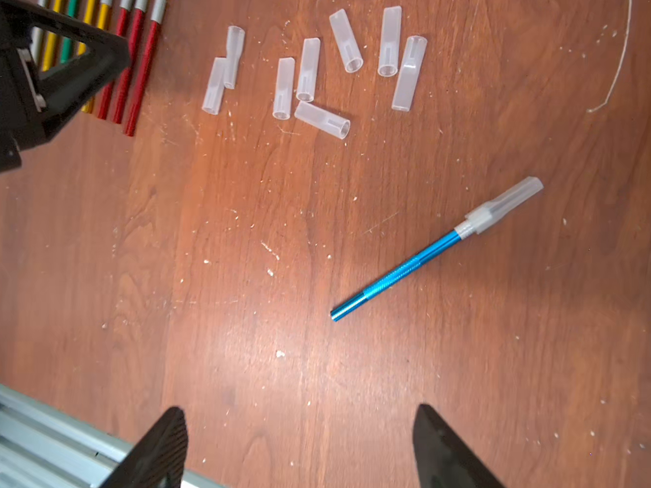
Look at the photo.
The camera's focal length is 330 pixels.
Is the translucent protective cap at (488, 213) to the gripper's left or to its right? right
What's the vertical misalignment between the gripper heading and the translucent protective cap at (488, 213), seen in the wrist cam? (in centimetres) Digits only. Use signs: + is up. 1.3
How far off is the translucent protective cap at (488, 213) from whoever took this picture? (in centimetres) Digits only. 19.4
